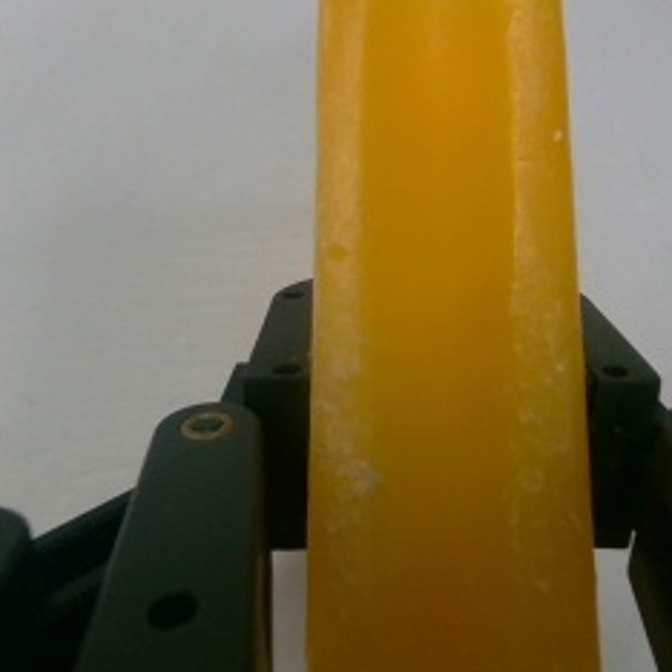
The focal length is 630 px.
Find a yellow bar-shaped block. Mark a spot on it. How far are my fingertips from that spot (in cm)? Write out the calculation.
Where the fingertips would meet: at (412, 317), depth ~ 10.8 cm
Yellow bar-shaped block: at (449, 509), depth ~ 7.0 cm
Forward = object depth - fingertip depth = 7.0 - 10.8 = -3.8 cm
Right of the fingertips ~ 0.3 cm
Down from the fingertips ~ 2.3 cm
Straight-line distance = sqrt(forward**2 + right**2 + down**2) = sqrt((-3.8)**2 + 0.3**2 + 2.3**2) = 4.5 cm
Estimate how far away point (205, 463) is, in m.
0.070
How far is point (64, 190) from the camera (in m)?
0.143
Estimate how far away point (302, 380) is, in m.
0.083
